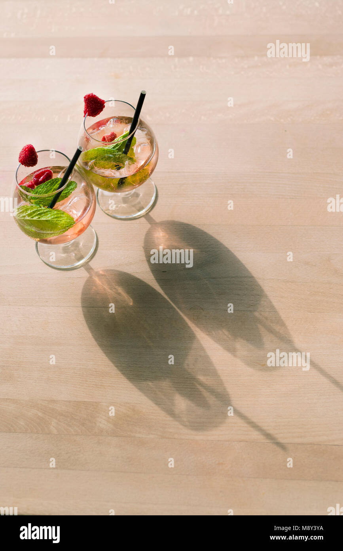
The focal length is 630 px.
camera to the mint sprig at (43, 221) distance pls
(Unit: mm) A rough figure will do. about 677 millimeters
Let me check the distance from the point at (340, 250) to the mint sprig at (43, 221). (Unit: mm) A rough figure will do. about 371 millimeters
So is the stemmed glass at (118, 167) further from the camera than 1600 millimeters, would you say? nope
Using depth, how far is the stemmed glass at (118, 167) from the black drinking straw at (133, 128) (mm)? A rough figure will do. about 48 millimeters
